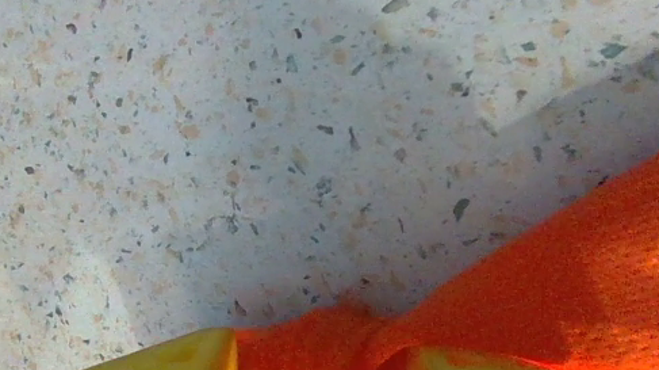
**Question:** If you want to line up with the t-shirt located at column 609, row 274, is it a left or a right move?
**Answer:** Right

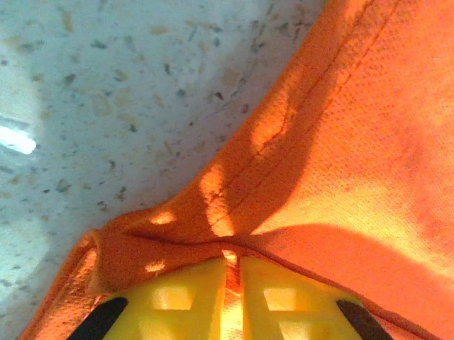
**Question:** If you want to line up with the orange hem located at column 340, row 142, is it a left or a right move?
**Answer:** Right

